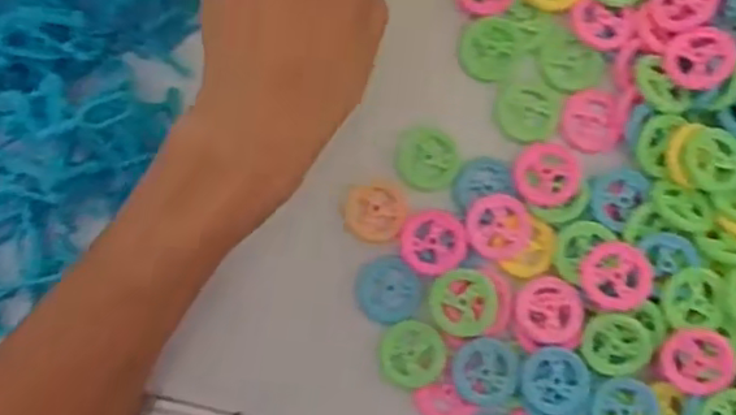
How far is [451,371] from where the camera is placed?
0.35m

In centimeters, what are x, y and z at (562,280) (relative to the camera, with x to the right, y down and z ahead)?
(8.8, 3.3, 35.0)

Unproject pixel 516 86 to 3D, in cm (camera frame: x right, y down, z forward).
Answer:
(7.1, -5.8, 36.6)

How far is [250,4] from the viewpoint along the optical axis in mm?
270

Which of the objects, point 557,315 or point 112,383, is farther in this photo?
point 557,315

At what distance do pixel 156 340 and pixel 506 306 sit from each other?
5.96 inches

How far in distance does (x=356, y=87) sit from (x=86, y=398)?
15.3cm

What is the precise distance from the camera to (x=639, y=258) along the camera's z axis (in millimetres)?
338

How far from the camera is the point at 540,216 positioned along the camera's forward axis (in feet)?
1.16

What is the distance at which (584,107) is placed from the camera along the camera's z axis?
1.184 ft

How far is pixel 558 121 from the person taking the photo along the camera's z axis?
14.19 inches

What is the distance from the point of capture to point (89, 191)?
13.96 inches

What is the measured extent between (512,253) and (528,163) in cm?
4.2

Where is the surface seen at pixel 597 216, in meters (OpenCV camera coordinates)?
(0.105, 0.004, 0.353)

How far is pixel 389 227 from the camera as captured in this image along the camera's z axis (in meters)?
0.36

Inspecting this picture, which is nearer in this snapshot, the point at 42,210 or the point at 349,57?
the point at 349,57

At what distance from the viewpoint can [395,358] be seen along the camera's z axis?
0.35 meters

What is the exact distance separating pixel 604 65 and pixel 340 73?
0.15m

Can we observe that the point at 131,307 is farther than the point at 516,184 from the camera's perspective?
No

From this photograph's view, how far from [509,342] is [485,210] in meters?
0.06

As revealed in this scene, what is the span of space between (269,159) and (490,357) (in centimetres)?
14.2
